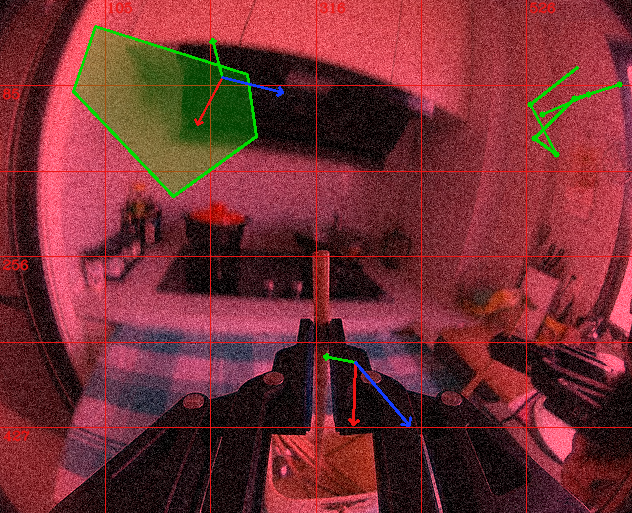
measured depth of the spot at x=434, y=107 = 790 mm
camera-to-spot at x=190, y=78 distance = 662 mm
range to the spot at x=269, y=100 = 804 mm
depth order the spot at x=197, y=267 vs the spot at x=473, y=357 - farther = The spot at x=197, y=267
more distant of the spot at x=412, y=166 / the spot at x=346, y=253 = The spot at x=412, y=166
